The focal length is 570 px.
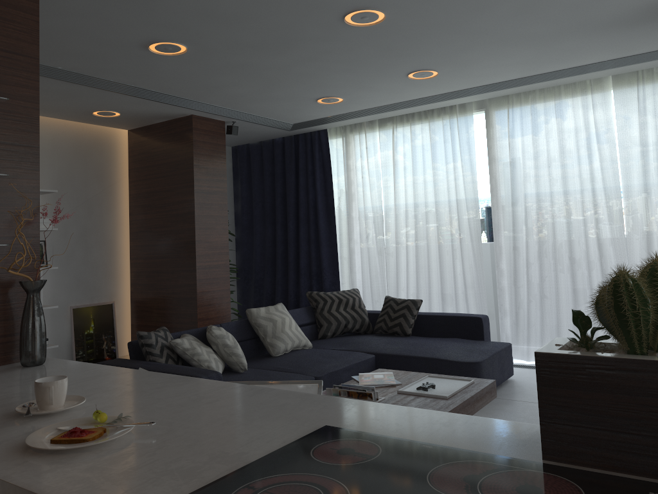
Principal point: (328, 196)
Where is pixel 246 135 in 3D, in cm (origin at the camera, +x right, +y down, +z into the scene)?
(-100, -74, 686)

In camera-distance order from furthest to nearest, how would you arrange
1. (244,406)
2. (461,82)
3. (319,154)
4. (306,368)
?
(319,154) → (461,82) → (306,368) → (244,406)

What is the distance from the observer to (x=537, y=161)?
5315mm

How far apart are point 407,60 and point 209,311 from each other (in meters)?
3.11

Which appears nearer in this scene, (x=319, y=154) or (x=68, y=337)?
(x=68, y=337)

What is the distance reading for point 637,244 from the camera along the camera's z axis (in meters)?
4.87

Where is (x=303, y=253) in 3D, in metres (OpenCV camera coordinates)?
(-0.31, 0.69, 6.82)

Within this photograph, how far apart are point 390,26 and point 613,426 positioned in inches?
117

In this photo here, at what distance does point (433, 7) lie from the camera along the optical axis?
3.34m

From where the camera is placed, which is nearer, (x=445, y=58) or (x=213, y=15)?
(x=213, y=15)

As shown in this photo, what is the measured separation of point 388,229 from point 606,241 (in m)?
2.20

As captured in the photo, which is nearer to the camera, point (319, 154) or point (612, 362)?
point (612, 362)

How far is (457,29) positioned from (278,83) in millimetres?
1647

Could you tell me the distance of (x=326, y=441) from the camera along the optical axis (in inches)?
48.8

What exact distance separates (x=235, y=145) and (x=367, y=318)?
3.14 meters

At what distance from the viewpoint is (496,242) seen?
18.6 feet

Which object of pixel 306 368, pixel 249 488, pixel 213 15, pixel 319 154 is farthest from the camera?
pixel 319 154

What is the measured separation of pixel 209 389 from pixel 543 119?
4.52 m

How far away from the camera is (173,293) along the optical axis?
18.8 feet

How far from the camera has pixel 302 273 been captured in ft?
22.3

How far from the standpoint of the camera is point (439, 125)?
19.8ft

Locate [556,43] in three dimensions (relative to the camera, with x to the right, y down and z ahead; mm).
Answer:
(1633, -1095, 4070)

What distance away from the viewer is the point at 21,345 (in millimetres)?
6142
